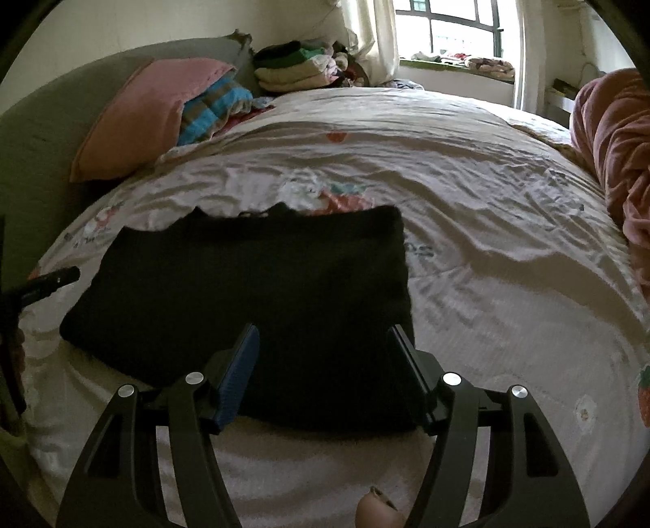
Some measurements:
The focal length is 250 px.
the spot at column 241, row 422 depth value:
13.8cm
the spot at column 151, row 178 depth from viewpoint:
52.8cm
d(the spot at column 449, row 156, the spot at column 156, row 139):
72.6cm
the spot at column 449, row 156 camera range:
38.3cm
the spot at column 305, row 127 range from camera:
53.5cm
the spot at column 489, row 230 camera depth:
24.0cm
